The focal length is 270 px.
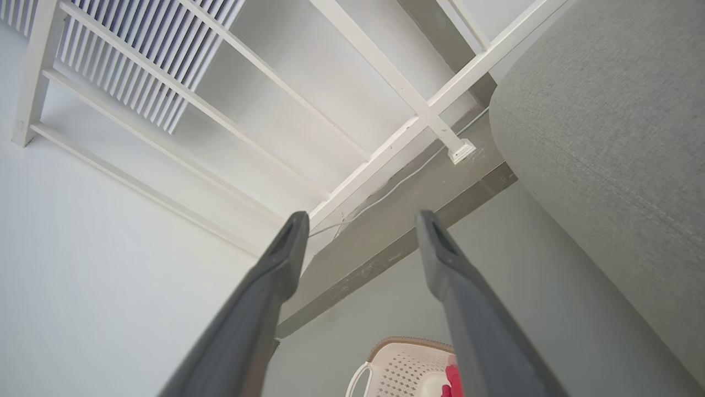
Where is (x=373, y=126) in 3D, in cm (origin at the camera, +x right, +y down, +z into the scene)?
(8.3, -26.5, 101.3)

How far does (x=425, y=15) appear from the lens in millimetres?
766

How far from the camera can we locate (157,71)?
681 mm

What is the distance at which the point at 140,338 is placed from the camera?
89.3 centimetres

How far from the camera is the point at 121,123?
2.650 ft

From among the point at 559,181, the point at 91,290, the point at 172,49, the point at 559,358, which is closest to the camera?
the point at 559,181

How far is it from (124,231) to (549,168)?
3.799 ft

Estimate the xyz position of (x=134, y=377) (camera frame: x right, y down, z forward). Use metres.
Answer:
(-0.739, 0.614, 0.880)

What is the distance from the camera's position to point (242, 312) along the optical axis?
0.219 ft

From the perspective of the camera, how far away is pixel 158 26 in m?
0.636

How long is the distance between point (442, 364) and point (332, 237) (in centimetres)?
75.1

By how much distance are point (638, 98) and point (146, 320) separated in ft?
4.174

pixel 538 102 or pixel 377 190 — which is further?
pixel 377 190

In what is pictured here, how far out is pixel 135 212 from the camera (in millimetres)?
904

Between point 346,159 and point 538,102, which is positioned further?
point 346,159

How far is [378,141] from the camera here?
3.413 ft

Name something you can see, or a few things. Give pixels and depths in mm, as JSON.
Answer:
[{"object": "basket", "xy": [405, 360], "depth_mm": 524}]

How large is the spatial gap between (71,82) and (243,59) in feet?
1.638
